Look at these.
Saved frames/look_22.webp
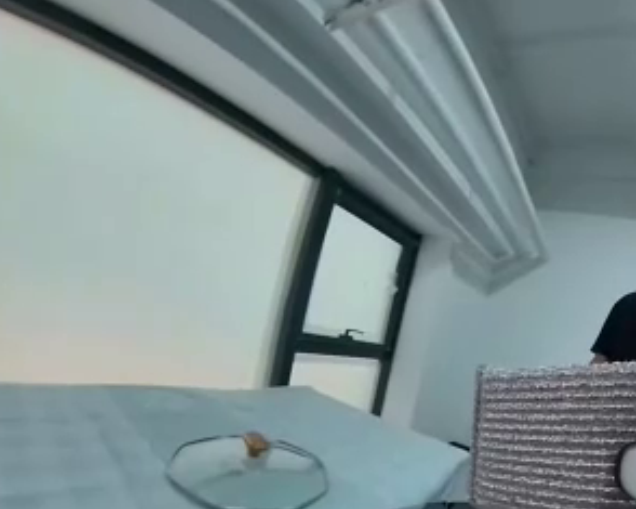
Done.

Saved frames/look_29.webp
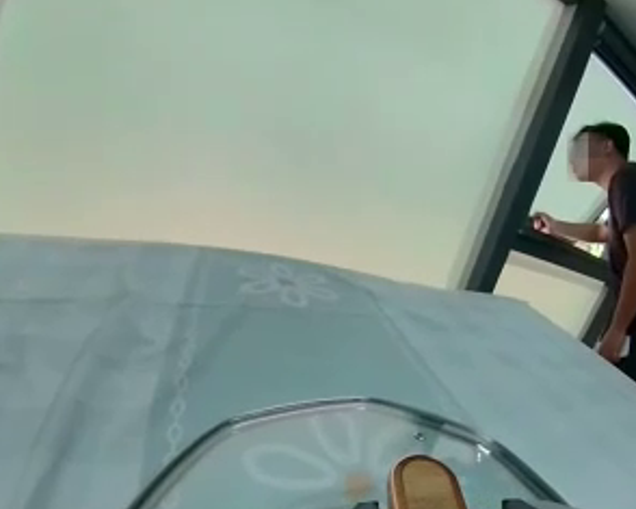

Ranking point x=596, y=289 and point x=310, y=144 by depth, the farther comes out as point x=596, y=289.
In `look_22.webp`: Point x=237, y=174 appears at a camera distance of one hundred fifty-eight centimetres.
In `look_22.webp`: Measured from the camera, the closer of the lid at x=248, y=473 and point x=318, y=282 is the lid at x=248, y=473.
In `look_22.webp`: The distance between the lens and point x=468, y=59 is one hundred eight centimetres.
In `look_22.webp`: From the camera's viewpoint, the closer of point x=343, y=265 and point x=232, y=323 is point x=232, y=323.
